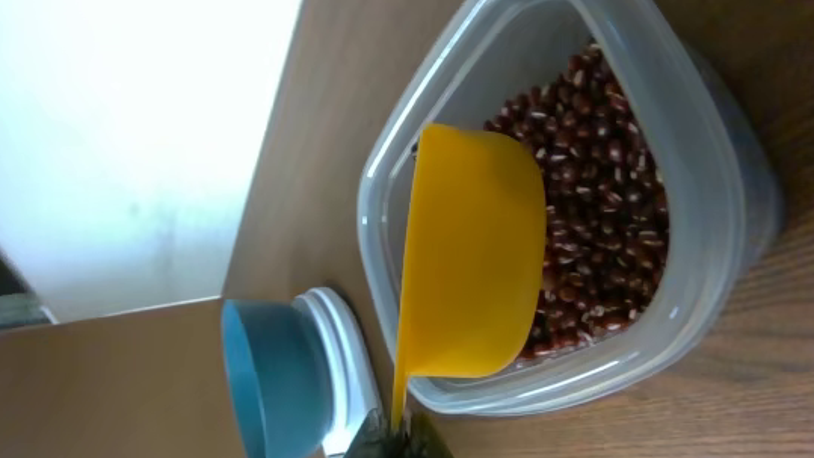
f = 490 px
Question: how long the yellow scoop in real life
(Unit: inches)
Answer: approx. 2.1 in

